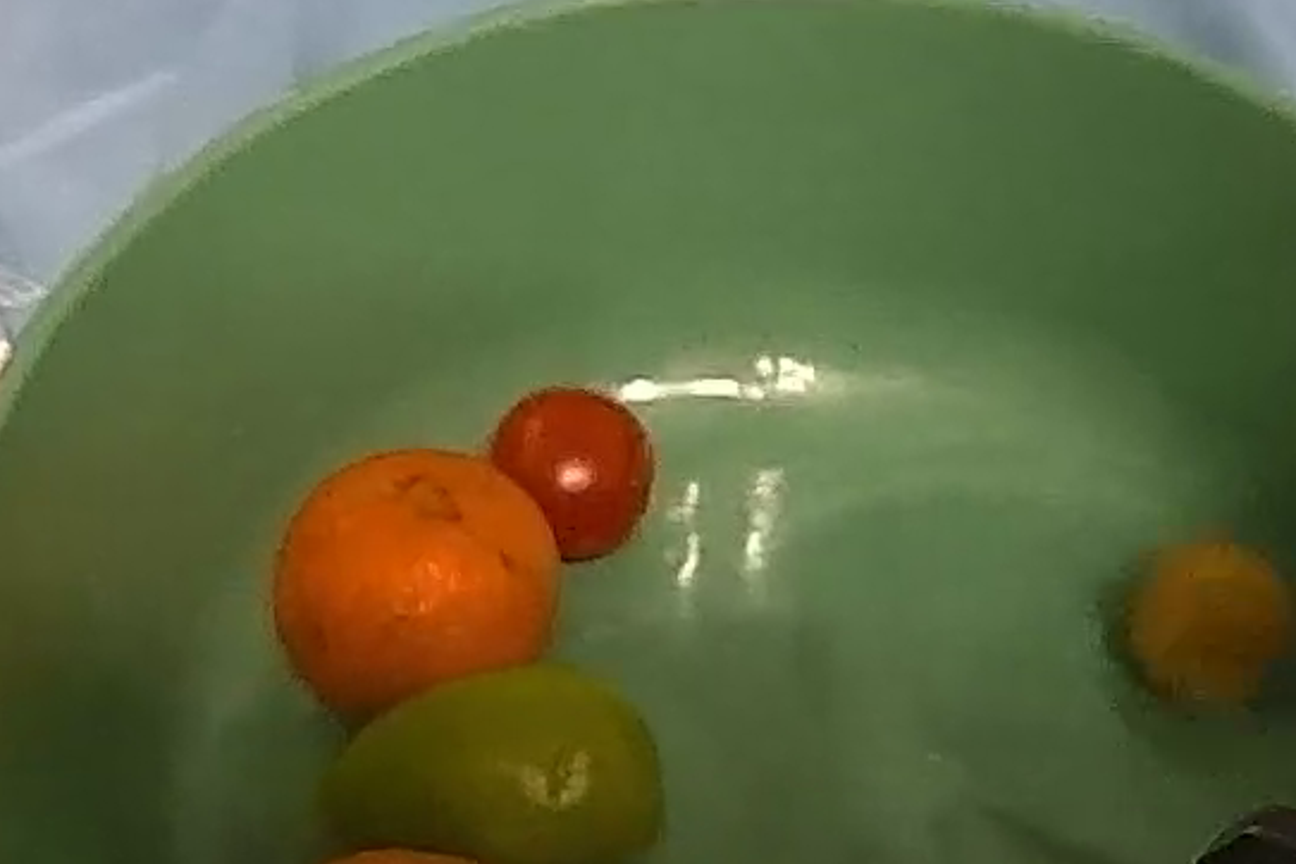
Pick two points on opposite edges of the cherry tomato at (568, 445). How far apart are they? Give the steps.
Real size ≈ 2.7 cm
Edge pixels: (530, 395), (631, 528)
Size in the image = √((631 - 530)² + (528 - 395)²) = 167 px
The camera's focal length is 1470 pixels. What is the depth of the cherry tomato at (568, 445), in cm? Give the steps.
Depth = focal length × real size / size in the image = 1470 × 2.7 / 167 = 23.8 cm
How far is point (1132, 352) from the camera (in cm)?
22.7
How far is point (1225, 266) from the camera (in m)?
0.205
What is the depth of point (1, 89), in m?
0.336
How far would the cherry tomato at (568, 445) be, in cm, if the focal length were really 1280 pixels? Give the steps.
Depth = focal length × real size / size in the image = 1280 × 2.7 / 167 = 20.7 cm
